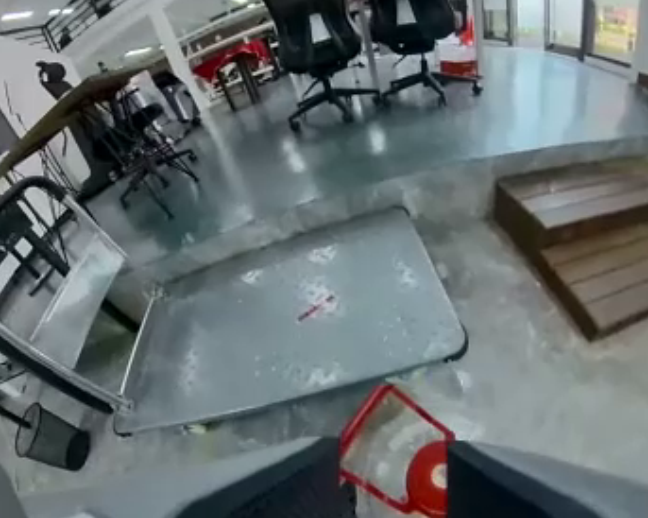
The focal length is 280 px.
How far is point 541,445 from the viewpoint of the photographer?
18.39 inches

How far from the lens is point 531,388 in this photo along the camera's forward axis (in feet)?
1.886

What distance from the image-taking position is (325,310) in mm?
790

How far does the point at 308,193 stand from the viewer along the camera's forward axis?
111.4cm

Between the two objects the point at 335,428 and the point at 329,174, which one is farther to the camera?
the point at 329,174

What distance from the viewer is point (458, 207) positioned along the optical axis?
1072mm

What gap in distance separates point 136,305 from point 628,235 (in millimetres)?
2124

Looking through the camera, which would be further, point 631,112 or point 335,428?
point 631,112

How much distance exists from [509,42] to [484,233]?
464.8 centimetres

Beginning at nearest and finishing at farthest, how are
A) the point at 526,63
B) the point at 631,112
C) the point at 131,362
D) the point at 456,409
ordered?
the point at 456,409 → the point at 131,362 → the point at 631,112 → the point at 526,63

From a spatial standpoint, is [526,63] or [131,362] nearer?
[131,362]

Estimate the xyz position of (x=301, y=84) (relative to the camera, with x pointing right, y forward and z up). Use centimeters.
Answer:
(-38.4, 375.5, 238.8)

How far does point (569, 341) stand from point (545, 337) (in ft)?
0.257

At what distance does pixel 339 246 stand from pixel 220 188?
33.65 inches

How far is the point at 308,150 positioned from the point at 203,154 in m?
1.241

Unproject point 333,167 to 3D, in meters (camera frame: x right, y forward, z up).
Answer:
(0.033, 1.233, 0.395)

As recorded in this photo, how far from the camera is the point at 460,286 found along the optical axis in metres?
0.912

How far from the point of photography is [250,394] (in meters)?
0.682

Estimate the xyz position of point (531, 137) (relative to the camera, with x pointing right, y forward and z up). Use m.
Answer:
(0.852, 0.987, 0.559)

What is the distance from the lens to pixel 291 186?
1218 millimetres

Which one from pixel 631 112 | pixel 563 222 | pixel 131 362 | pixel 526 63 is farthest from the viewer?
pixel 526 63

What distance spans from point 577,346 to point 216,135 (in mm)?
3160

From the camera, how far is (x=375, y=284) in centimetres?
80.0
